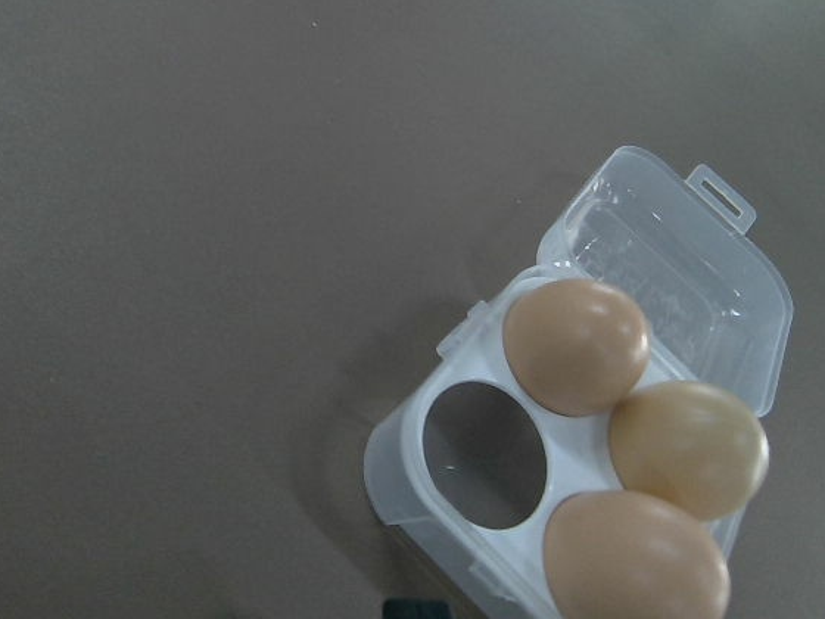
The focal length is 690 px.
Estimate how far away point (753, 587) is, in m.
0.25
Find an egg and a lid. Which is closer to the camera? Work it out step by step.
Egg: at (628, 556), depth ≈ 17.2 cm
Lid: at (654, 235), depth ≈ 31.1 cm
Depths: 17.2 < 31.1
Closer to the camera: egg
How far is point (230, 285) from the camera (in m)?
0.22
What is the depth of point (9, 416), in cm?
18.0
